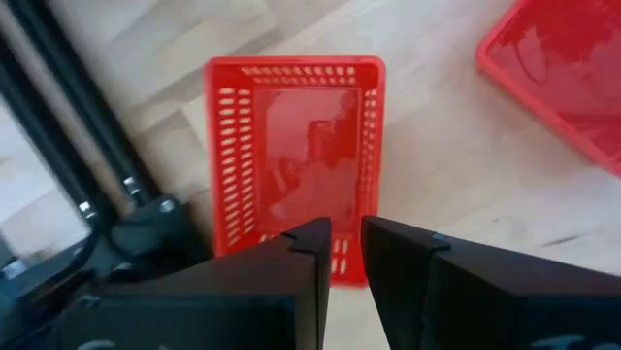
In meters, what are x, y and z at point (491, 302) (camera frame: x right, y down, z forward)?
(0.027, 0.019, 0.047)

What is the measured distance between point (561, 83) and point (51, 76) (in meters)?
0.417

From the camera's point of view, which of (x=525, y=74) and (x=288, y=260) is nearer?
(x=288, y=260)

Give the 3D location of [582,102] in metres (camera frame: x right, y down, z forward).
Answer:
(0.200, -0.056, 0.230)

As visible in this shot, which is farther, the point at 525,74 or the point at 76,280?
the point at 76,280

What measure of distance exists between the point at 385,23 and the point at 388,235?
0.207m

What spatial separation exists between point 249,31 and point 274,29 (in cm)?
2.1

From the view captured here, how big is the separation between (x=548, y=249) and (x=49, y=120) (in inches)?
18.23

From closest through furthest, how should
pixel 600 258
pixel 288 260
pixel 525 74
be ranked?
1. pixel 288 260
2. pixel 525 74
3. pixel 600 258

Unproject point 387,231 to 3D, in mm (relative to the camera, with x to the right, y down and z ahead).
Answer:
(21, 15, 87)

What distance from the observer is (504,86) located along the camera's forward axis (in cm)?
23.9

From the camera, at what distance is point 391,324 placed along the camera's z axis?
8.5cm

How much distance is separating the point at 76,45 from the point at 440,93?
0.320 meters

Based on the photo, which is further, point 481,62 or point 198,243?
point 198,243

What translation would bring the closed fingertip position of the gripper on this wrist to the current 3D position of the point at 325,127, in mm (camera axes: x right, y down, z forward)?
(1, -61, 158)

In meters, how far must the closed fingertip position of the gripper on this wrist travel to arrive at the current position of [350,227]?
0.173

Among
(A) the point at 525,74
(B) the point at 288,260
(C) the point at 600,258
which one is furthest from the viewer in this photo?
(C) the point at 600,258

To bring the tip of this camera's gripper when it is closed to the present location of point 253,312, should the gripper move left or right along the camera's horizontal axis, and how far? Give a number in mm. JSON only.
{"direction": "left", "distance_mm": 17}

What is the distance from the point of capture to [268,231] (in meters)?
0.294

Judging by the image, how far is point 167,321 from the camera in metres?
0.035

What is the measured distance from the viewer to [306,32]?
25.1 centimetres

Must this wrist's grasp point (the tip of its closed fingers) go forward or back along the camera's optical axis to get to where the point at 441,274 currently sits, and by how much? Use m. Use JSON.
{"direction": "back", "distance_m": 0.048}

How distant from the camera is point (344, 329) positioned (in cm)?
32.4

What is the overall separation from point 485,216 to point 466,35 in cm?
14.8

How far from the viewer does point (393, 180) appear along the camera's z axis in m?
0.274

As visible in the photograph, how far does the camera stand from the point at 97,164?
29.4 cm

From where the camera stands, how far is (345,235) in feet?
0.918
